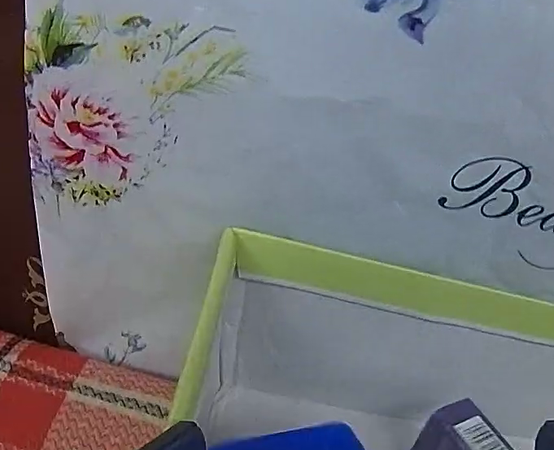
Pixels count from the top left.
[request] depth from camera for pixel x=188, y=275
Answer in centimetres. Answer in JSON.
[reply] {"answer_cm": 24.6}
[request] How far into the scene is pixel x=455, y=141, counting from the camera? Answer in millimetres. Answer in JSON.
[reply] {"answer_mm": 196}
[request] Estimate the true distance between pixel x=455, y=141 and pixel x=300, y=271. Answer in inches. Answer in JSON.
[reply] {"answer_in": 3.0}
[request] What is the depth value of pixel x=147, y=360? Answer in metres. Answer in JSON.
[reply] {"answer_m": 0.282}
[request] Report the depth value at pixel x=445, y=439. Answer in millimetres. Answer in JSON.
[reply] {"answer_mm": 231}
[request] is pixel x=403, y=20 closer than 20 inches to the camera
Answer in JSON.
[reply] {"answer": true}
